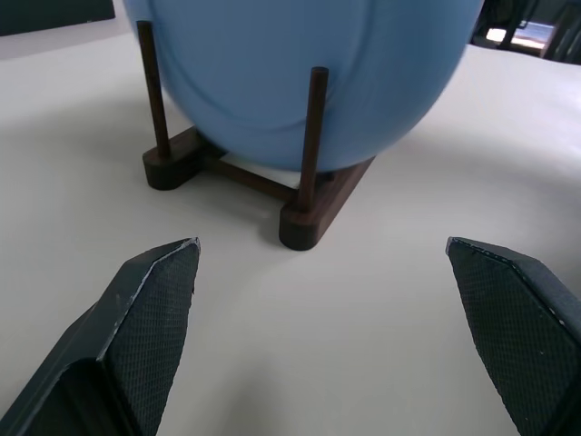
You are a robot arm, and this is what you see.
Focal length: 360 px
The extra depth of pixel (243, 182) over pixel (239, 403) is 0.111 meters.
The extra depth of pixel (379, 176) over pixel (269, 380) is 0.132 meters.
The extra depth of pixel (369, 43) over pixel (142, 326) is 0.080 meters.
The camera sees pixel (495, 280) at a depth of 0.079 meters.
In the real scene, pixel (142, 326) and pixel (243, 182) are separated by 0.180 meters, point to point.
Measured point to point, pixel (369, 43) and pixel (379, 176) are 0.136 meters apart.
